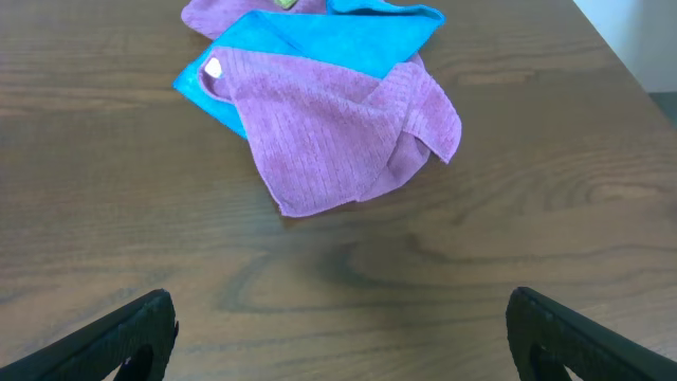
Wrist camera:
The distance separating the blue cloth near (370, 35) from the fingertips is 36.0 cm.
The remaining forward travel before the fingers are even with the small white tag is 31.2 cm.
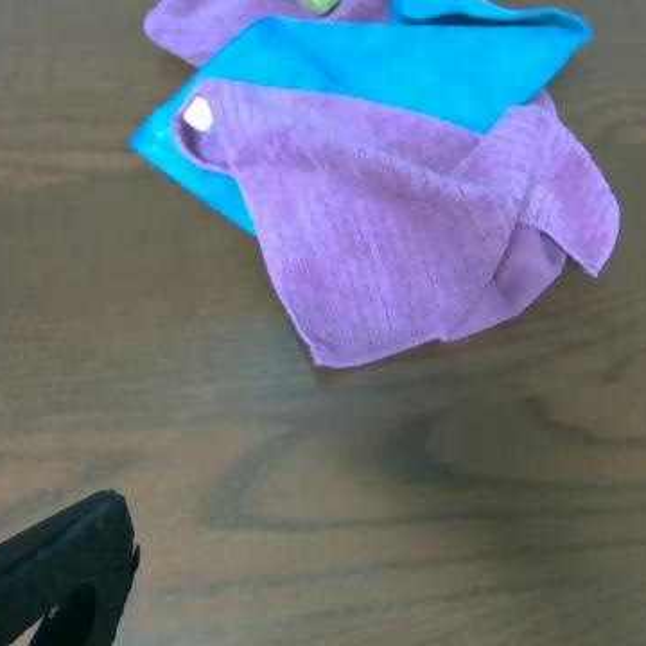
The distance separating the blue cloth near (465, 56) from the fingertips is 36.2 cm.
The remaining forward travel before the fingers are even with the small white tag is 31.2 cm.
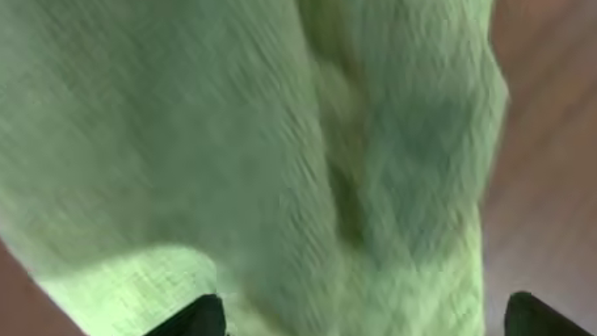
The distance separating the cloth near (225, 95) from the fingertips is 5.9 cm.
